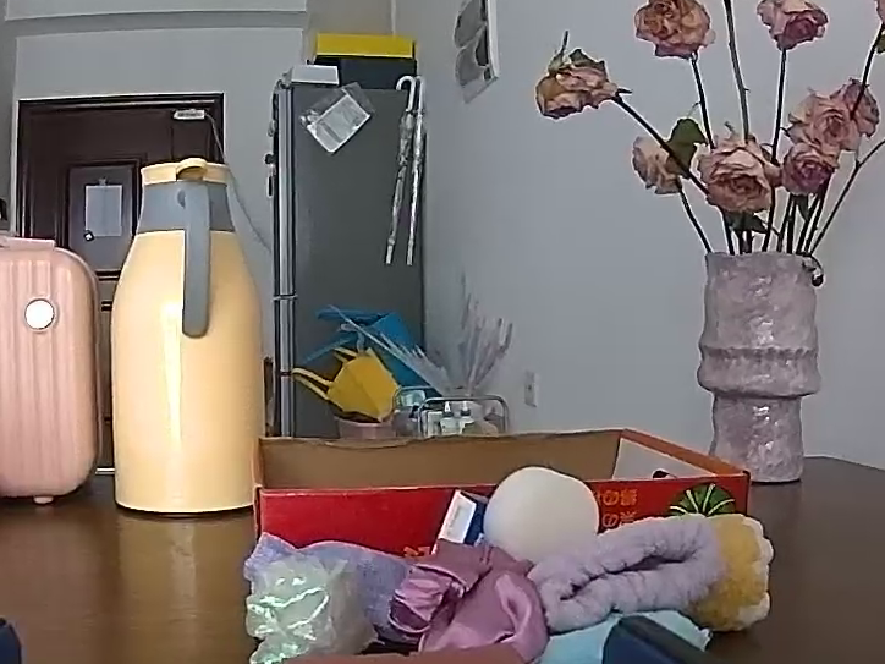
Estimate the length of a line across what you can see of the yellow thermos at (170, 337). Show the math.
True span: about 13.4 cm
Edge pixels: (110, 338), (263, 336)
Span in the image = sqrt((263 - 110)^2 + (338 - 336)^2) = 153 px
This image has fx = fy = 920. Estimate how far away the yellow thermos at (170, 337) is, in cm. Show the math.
Depth = focal length * true span / span in the image = 920 * 13.4 / 153 = 80.6 cm
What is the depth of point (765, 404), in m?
0.86
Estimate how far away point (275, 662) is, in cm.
41.3
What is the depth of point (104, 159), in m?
4.90
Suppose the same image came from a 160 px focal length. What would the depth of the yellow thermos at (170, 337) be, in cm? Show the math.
Depth = focal length * true span / span in the image = 160 * 13.4 / 153 = 14.0 cm
